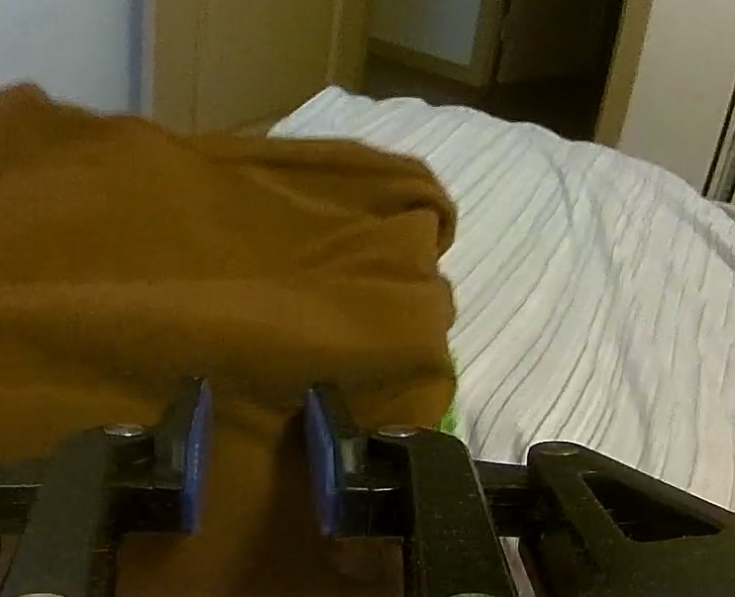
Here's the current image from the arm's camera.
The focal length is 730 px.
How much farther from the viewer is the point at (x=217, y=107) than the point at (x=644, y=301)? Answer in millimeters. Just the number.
1088
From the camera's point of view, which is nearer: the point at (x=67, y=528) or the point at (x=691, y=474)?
point at (x=67, y=528)
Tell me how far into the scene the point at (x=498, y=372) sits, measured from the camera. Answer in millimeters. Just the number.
484
